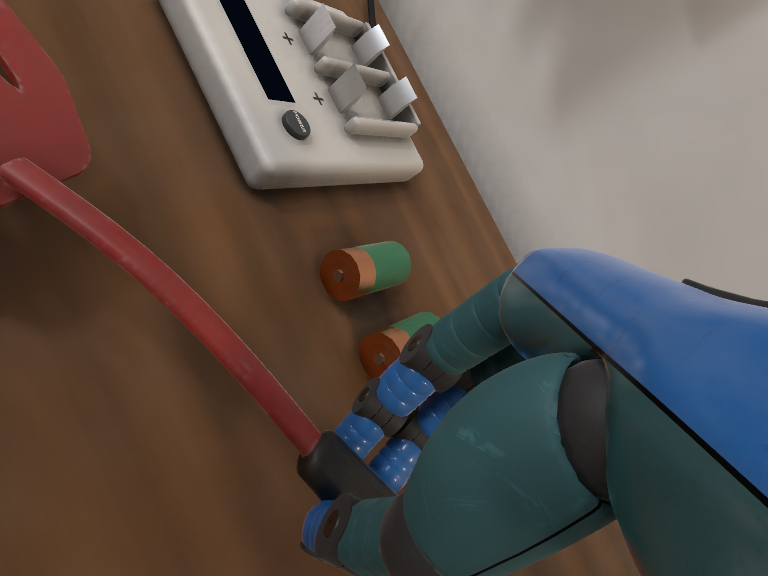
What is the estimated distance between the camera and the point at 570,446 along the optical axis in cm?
8.0

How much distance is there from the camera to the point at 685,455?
6.0 cm

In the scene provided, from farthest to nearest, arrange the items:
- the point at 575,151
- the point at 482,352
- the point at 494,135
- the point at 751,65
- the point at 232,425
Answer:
the point at 494,135 > the point at 575,151 > the point at 751,65 > the point at 232,425 > the point at 482,352

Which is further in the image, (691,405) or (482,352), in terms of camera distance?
(482,352)

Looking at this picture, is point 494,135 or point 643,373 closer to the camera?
point 643,373

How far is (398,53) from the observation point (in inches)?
18.47

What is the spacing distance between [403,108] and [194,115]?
0.468 feet

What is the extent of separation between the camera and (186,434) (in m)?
0.185

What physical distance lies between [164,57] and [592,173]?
33.9 centimetres

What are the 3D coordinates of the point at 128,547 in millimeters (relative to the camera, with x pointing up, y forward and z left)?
(-78, 158, 76)

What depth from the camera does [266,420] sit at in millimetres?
211

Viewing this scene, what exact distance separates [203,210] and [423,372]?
0.430 feet

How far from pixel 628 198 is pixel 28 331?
1.375ft

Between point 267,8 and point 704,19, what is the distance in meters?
0.311

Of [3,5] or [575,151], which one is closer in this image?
[3,5]

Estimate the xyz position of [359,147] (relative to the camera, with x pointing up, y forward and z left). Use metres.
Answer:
(0.082, 0.308, 0.014)

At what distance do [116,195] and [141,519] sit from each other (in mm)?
119

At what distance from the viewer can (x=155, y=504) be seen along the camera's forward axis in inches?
6.61

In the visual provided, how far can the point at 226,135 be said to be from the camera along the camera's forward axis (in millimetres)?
256

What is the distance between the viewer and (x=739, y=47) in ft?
1.223

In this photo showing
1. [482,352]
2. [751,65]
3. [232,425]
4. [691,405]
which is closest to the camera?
[691,405]

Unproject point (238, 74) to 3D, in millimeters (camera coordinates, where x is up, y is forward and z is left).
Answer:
(103, 255, 70)

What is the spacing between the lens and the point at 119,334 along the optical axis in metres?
0.183
